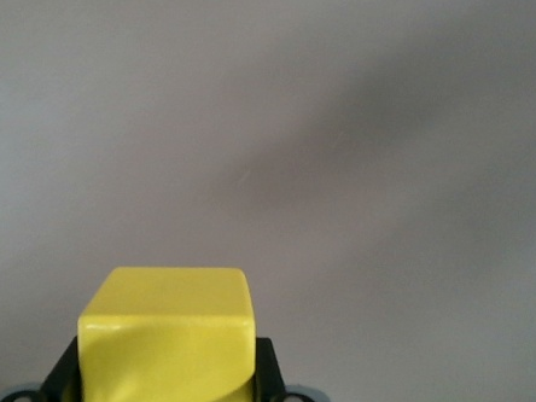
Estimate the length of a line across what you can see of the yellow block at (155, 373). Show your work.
True size ~ 4.9 cm
Opposite edges: (81, 373), (252, 373)
Size in pixels = 252 - 81 = 171 px
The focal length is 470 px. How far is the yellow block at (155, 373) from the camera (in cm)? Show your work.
Depth = focal length * true size / size in pixels = 470 * 4.9 / 171 = 13.5 cm
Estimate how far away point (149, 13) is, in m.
0.418
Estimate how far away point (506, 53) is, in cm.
44.5
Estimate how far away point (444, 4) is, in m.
0.431
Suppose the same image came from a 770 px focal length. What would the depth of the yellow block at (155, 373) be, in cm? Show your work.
Depth = focal length * true size / size in pixels = 770 * 4.9 / 171 = 22.1 cm
